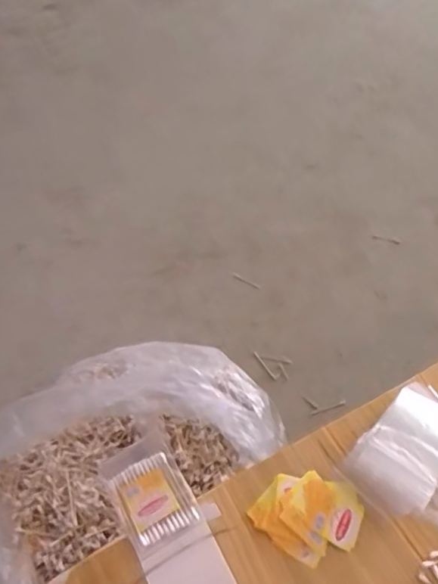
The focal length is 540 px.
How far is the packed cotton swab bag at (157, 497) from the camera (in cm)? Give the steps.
Edge pixels: (125, 448), (175, 540)
Actual size ≈ 9.1 cm
Size in the image = √((175 − 125)² + (540 − 448)²) = 105 px
Depth = focal length × actual size ÷ size in the image = 540 × 9.1 ÷ 105 = 46.8 cm
